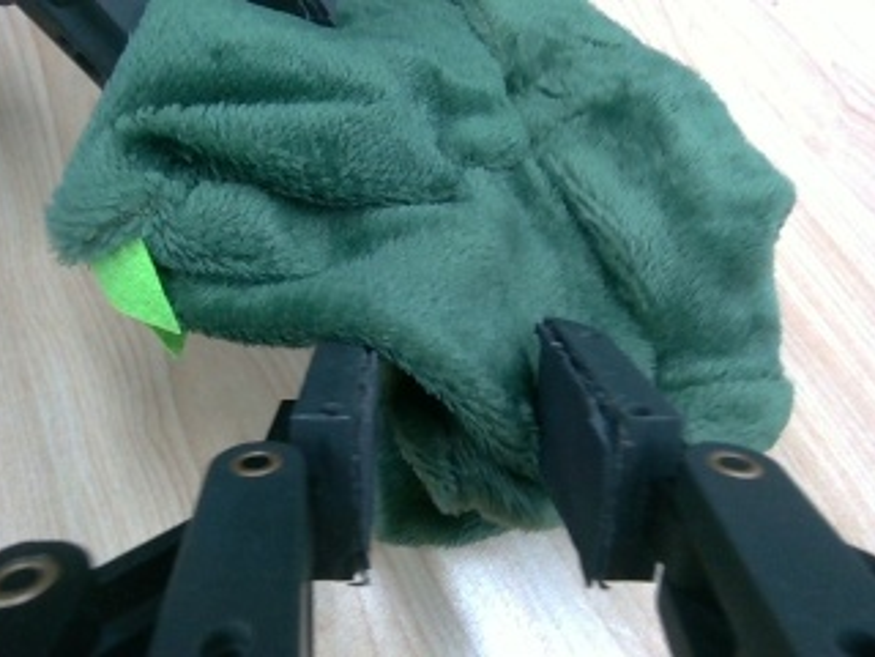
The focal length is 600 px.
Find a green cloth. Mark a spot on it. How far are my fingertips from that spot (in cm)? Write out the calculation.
Where the fingertips would meet: pixel (453, 362), depth ≈ 11.2 cm
Green cloth: pixel (425, 176), depth ≈ 10.0 cm
Ahead = object depth - fingertip depth = 10.0 - 11.2 = -1.2 cm
Right of the fingertips ≈ -0.6 cm
Down from the fingertips ≈ -3.2 cm
Distance = sqrt(ahead^2 + right^2 + down^2) = sqrt((-1.2)^2 + (-0.6)^2 + (-3.2)^2) = 3.5 cm
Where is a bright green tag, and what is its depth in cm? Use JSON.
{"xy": [124, 269], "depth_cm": 10.5}
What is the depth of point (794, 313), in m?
0.190
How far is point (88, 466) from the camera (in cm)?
14.4
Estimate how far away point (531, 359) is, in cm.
9.8
